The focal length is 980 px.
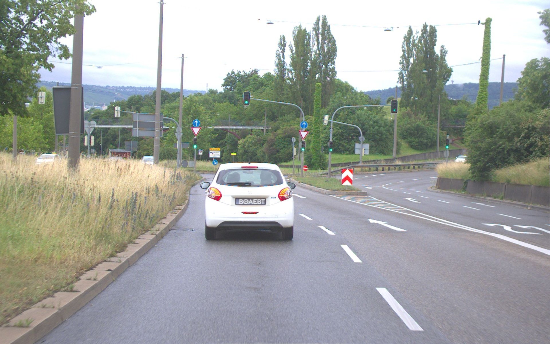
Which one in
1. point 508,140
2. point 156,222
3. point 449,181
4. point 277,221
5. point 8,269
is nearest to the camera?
point 8,269

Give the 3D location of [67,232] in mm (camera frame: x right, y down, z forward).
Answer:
(-2824, 868, 13470)

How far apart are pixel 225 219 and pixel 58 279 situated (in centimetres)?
671

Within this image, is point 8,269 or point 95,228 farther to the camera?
point 95,228

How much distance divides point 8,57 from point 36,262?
12629mm

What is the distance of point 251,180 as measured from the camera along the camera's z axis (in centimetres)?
1750

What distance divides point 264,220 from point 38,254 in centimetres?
569

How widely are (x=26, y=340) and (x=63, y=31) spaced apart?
65.1ft

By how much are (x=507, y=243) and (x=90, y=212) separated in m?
8.12

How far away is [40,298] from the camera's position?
31.1 feet

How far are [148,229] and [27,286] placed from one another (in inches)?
312

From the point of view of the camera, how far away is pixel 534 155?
52964 millimetres

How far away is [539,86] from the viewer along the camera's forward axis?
37647mm

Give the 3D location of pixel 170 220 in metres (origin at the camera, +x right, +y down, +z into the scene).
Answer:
(-2.35, 1.16, 22.37)

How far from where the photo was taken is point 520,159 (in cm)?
5302

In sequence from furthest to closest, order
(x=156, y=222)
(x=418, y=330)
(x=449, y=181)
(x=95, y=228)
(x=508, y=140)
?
(x=449, y=181), (x=508, y=140), (x=156, y=222), (x=95, y=228), (x=418, y=330)

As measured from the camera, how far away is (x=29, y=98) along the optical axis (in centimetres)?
2419

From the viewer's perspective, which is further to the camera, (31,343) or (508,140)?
(508,140)

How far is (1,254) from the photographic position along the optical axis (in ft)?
39.6

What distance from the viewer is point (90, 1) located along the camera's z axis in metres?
26.1

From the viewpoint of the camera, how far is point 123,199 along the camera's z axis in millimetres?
19897

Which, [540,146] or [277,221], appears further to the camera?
[540,146]

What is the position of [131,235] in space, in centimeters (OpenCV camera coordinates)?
(-222, 104, 1535)
